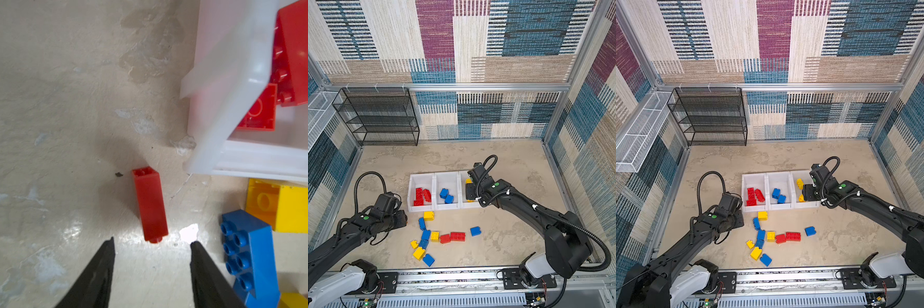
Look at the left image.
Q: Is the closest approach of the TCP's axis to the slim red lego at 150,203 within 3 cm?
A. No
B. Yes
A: B
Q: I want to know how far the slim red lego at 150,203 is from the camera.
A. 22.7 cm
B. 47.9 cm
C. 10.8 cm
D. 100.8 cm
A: C
